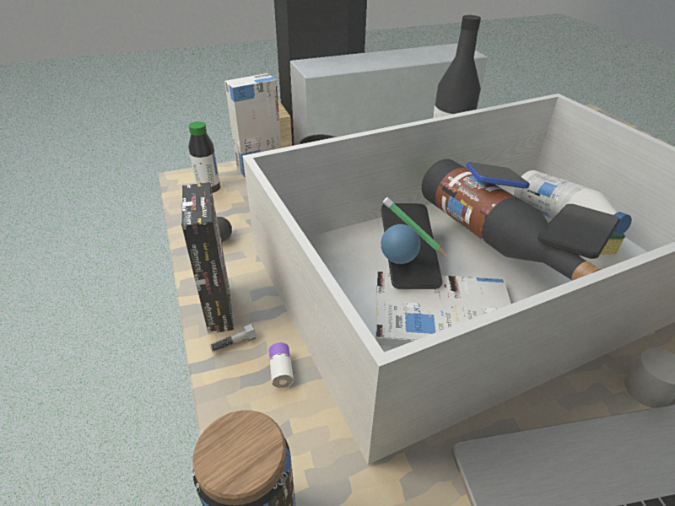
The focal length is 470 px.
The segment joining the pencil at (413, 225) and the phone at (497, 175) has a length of 13.6 cm.
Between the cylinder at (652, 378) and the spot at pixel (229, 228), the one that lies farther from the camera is the spot at pixel (229, 228).
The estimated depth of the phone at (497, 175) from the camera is 66.4 cm.
